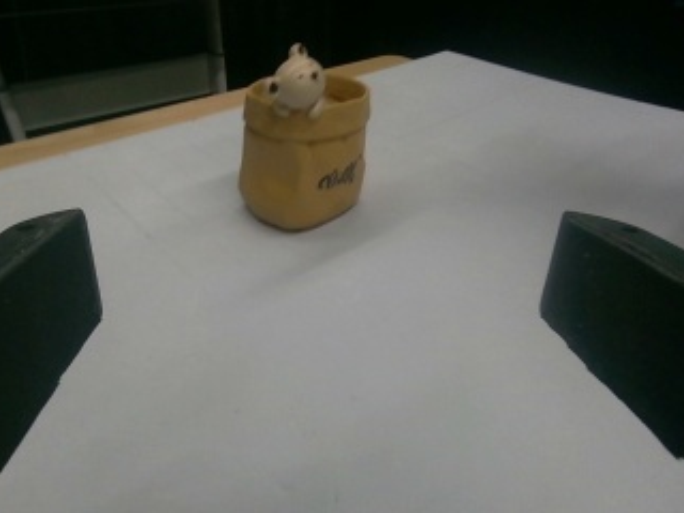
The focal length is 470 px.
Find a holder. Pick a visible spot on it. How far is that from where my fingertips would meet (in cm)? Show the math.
Where the fingertips would meet: at (318, 236), depth ≈ 10.8 cm
Holder: at (304, 161), depth ≈ 26.6 cm
Forward = object depth - fingertip depth = 26.6 - 10.8 = 15.8 cm
Right of the fingertips ≈ -0.1 cm
Down from the fingertips ≈ -5.0 cm
Total distance = sqrt(forward^2 + right^2 + down^2) = sqrt(15.8^2 + (-0.1)^2 + (-5.0)^2) = 16.6 cm
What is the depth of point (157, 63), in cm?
167.3
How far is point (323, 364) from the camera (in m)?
0.211
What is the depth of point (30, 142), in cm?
44.3
